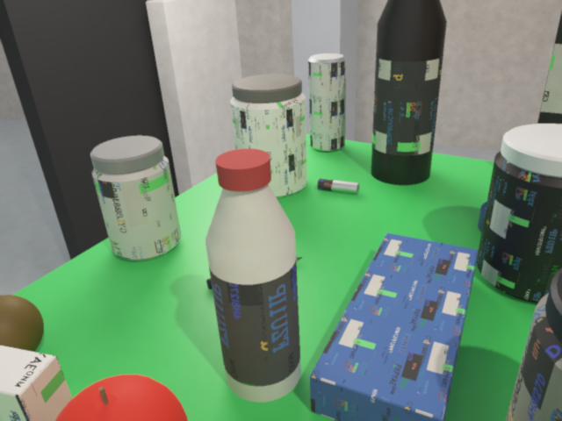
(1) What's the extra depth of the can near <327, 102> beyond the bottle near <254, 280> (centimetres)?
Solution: 39 cm.
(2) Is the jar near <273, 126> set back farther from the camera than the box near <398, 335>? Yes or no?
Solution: Yes.
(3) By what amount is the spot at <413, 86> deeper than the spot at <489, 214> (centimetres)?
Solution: 14 cm.
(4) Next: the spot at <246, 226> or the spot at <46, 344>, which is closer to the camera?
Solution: The spot at <246, 226>.
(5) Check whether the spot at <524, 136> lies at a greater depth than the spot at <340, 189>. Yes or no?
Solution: No.
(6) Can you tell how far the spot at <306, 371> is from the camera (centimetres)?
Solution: 33 cm.
